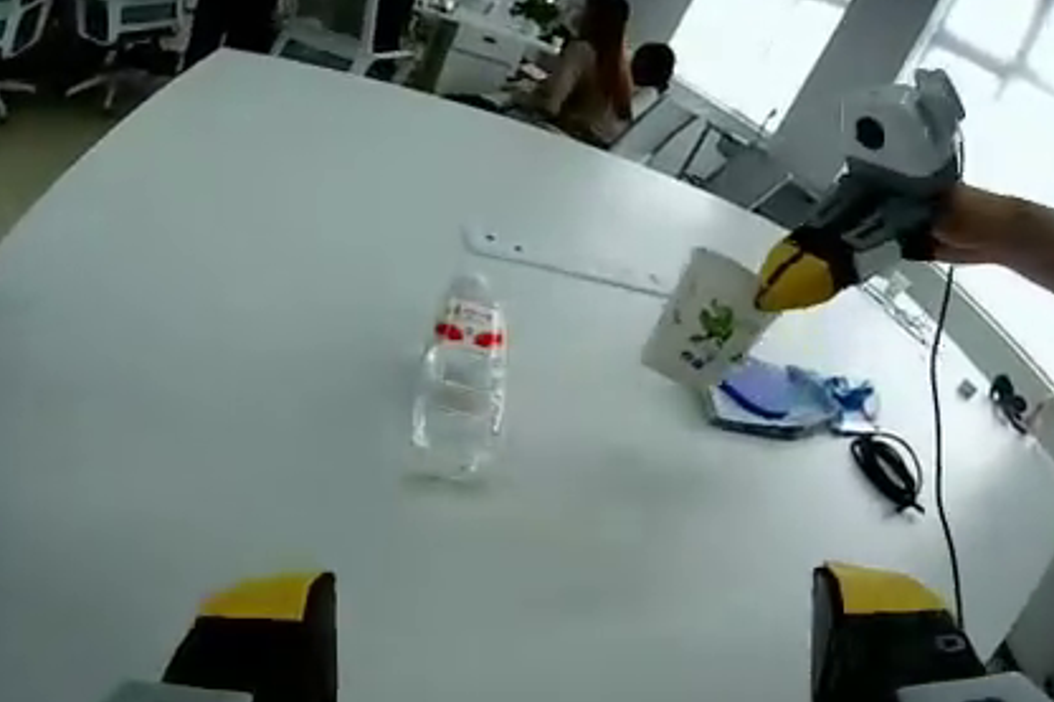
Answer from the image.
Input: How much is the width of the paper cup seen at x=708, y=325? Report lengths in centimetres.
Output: 6.1 cm
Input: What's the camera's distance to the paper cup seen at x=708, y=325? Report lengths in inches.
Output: 12.8 in
